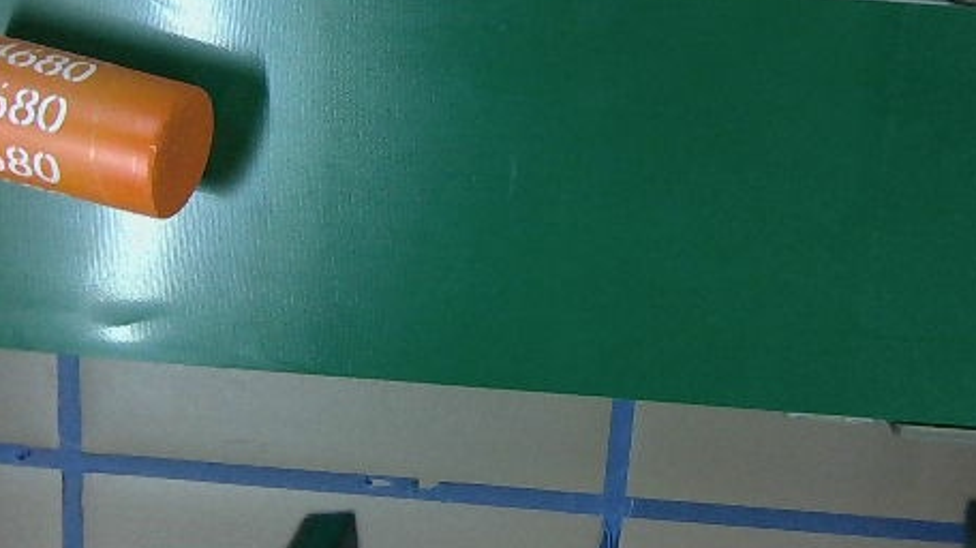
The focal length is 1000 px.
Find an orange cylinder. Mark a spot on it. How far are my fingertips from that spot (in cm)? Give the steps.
Where the fingertips would meet: at (655, 529), depth ≈ 16.0 cm
Orange cylinder: at (5, 108), depth ≈ 32.6 cm
Ahead = object depth - fingertip depth = 32.6 - 16.0 = 16.6 cm
Right of the fingertips ≈ -20.1 cm
Down from the fingertips ≈ -7.8 cm
Total distance = √(ahead² + right² + down²) = √(16.6² + (-20.1)² + (-7.8)²) = 27.2 cm
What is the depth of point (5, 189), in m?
0.360
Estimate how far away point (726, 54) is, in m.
0.340
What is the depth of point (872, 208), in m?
0.349
